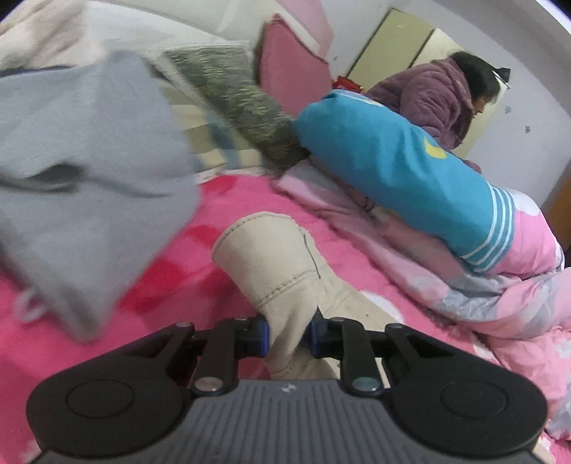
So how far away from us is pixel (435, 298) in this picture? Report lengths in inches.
15.5 inches
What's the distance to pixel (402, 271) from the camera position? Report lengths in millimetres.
414 millimetres
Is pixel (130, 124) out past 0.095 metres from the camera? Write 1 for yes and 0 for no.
1
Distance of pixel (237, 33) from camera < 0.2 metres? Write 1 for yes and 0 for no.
0
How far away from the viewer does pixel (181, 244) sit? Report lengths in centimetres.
23.4 centimetres
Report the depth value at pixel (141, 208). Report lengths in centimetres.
18.6 centimetres
